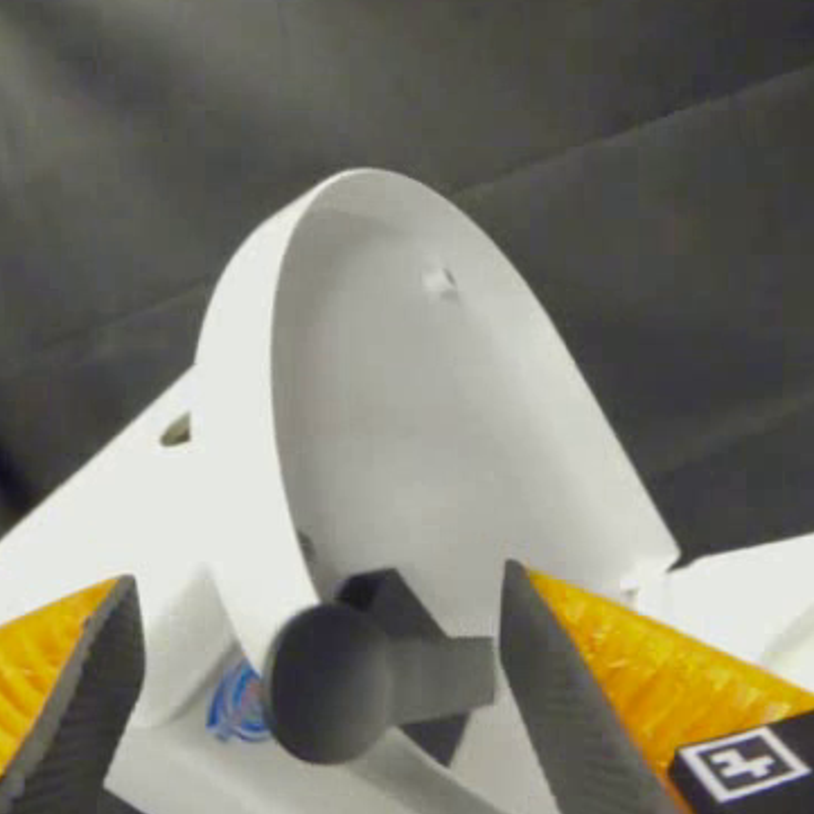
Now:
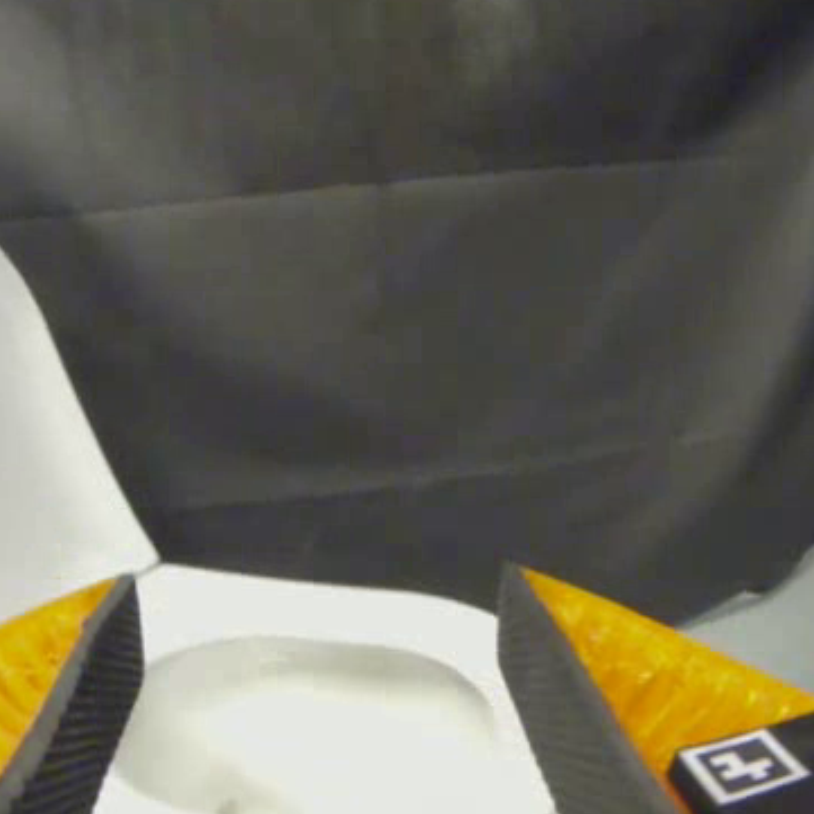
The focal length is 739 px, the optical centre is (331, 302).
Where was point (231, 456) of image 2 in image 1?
[671, 419]
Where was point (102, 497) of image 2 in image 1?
[625, 501]
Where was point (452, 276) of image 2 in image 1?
out of view
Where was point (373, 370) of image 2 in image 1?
[781, 291]
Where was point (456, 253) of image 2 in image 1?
out of view
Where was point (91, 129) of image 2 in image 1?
[439, 94]
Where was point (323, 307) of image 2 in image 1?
[728, 236]
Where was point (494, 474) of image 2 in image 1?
out of view
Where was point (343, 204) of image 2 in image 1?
[720, 122]
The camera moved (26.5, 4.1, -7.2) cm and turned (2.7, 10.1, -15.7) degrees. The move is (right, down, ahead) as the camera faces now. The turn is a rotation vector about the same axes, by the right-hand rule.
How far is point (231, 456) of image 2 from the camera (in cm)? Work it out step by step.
Match in image 1: (671, 419)
Lens distortion: too large to triangulate
Depth: about 78.2 cm
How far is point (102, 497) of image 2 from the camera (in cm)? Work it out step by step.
Match in image 1: (625, 501)
Lens distortion: too large to triangulate
Depth: about 58.6 cm
